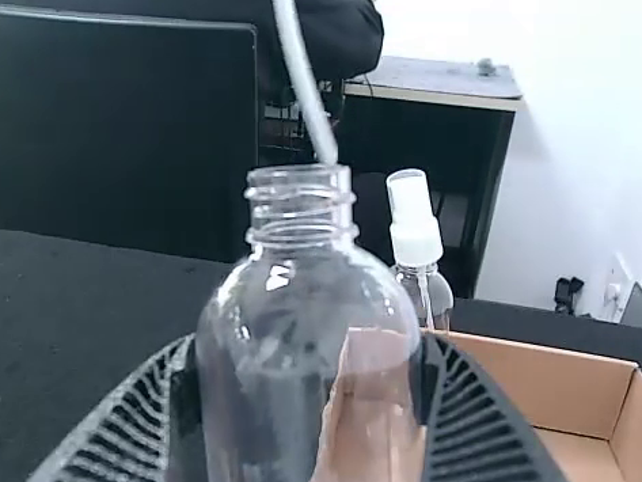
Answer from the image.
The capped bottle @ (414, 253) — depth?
297 mm
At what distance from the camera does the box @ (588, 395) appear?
341 mm
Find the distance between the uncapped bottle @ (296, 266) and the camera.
123 mm
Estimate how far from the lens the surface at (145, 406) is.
107 mm
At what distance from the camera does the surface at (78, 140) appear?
747 mm
